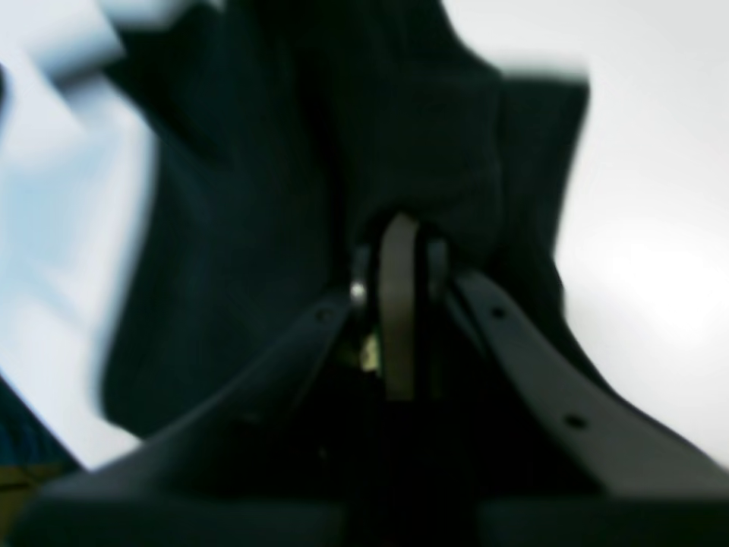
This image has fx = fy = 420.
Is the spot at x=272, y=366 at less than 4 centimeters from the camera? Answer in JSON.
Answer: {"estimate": false}
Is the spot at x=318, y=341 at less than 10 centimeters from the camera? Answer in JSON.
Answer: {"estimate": true}
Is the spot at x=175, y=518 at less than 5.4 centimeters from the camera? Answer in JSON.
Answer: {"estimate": true}
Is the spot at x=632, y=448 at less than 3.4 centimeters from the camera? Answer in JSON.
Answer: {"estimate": false}
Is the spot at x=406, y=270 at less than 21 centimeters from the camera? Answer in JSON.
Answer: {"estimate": true}
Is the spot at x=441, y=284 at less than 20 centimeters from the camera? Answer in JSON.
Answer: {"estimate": true}
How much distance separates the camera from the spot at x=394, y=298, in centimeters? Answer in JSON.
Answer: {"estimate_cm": 9.6}
